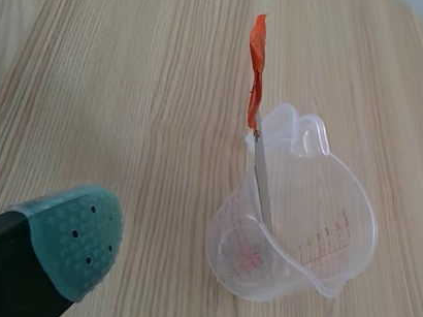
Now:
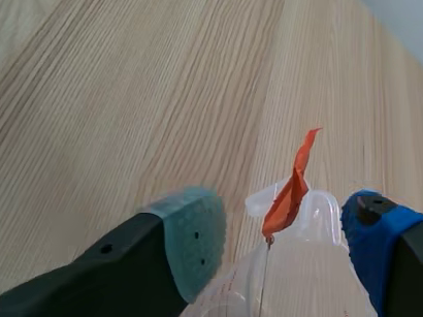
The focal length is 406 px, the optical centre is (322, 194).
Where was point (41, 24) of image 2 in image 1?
[41, 7]
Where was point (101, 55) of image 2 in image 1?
[97, 28]
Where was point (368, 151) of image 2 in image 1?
[357, 89]
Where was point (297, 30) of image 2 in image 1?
out of view
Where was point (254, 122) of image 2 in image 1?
[244, 73]
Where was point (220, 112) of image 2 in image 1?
[211, 67]
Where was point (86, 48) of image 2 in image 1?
[82, 23]
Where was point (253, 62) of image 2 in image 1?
[234, 19]
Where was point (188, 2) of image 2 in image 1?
out of view
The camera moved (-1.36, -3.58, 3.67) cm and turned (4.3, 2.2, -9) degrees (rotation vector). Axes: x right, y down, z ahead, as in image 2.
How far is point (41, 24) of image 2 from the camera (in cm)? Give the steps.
Same point in image 1: (41, 7)
Lens distortion: too large to triangulate
Estimated depth ≈ 25.3 cm
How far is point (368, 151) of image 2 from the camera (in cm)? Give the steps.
Same point in image 1: (357, 89)
Lens distortion: small
Without the rotation = (357, 89) rotated by (-4.3, -2.2, 9) degrees = (354, 126)
Parallax in y = 126 - 151 = -25 px
Pixels from centre = 126 - 194 = -68 px
Depth = (focal length * move down - pixels from centre * move ahead) / parallax = (406 * (-3.58) - (-68) * 3.67) / (-25) = (-1453.48 - (-249.56)) / (-25) = -1203.92 / (-25) = 48.2 cm
